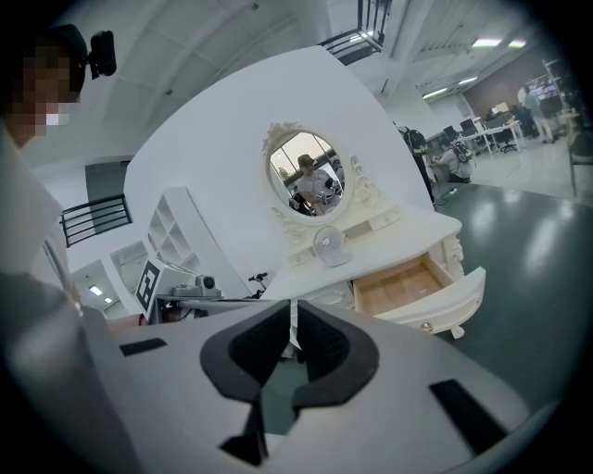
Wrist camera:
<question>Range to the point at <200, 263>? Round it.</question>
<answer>About 109 centimetres from the camera.</answer>
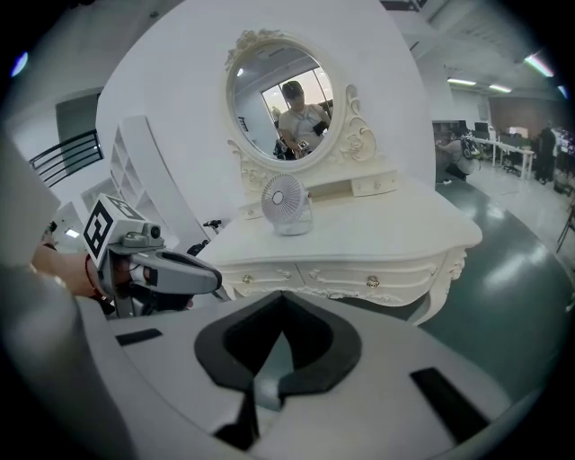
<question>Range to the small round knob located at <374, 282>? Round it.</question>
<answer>About 28 centimetres from the camera.</answer>
